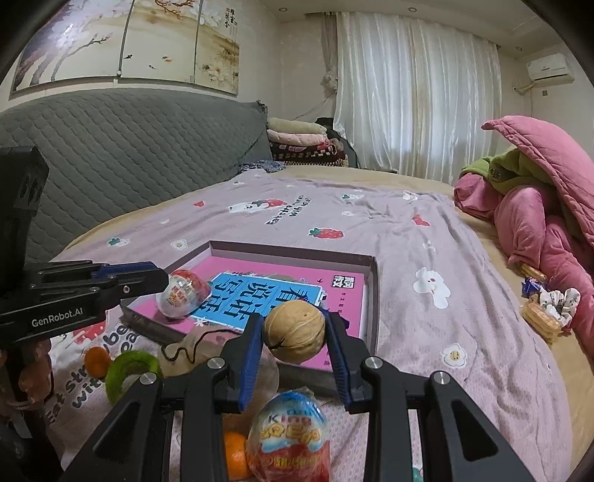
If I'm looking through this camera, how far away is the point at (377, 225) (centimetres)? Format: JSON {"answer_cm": 56.2}
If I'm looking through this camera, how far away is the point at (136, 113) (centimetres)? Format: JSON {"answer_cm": 68.9}
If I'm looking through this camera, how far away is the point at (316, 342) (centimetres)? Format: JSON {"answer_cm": 10.1}
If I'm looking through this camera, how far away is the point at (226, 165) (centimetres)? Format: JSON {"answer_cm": 132.9}
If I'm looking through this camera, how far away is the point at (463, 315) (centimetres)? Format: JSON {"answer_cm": 24.3}
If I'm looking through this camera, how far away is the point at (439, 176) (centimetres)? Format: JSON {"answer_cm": 234.2}
